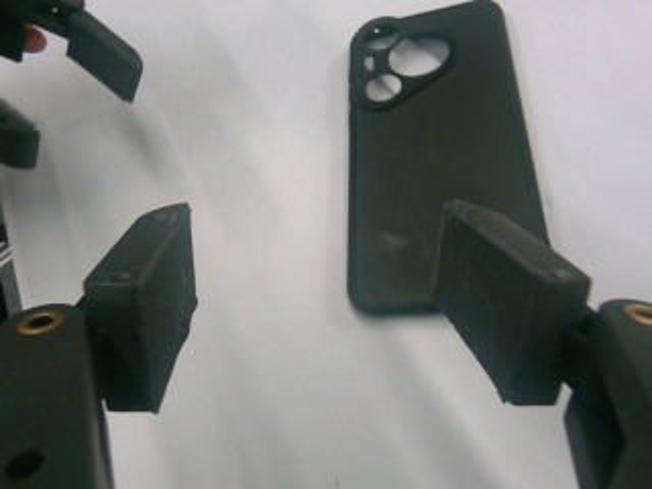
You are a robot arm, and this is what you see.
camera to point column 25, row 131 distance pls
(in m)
About 0.153m
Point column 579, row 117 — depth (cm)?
About 20.3cm
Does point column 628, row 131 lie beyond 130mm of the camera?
Yep
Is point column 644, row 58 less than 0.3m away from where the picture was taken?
Yep
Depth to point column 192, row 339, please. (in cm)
About 20.3cm
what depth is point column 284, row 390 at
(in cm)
About 18.3cm
